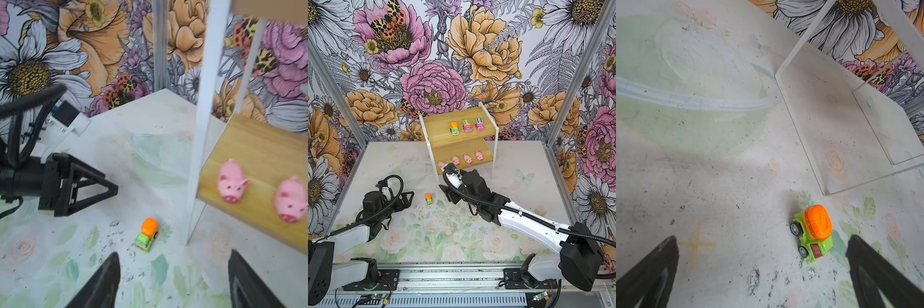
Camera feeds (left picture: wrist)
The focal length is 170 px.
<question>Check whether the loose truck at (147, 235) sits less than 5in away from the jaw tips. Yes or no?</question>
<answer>No.</answer>
